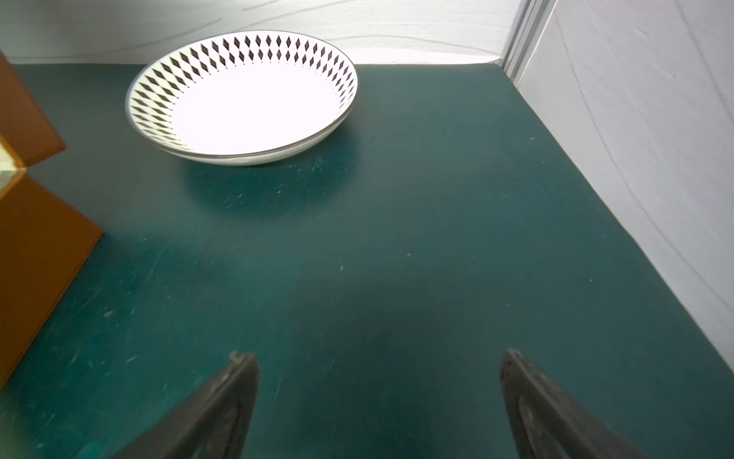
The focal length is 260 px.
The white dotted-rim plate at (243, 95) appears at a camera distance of 31.0 cm.
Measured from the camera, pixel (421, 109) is 34.1 cm away.
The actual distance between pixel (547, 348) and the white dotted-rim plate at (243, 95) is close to 38.1 cm.
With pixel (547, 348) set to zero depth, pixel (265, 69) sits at 14.9 cm.
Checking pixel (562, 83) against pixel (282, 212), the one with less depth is pixel (282, 212).
